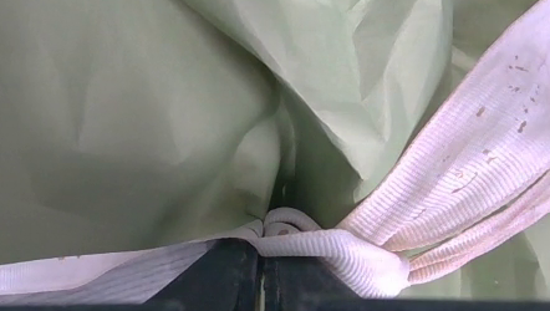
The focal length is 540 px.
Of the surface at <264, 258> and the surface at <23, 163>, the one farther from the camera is the surface at <23, 163>.
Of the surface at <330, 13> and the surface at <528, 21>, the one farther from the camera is the surface at <528, 21>.
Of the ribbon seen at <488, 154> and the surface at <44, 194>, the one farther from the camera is the surface at <44, 194>.
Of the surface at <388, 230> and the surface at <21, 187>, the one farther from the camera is the surface at <21, 187>.
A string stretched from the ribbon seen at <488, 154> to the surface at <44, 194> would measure 115 mm.
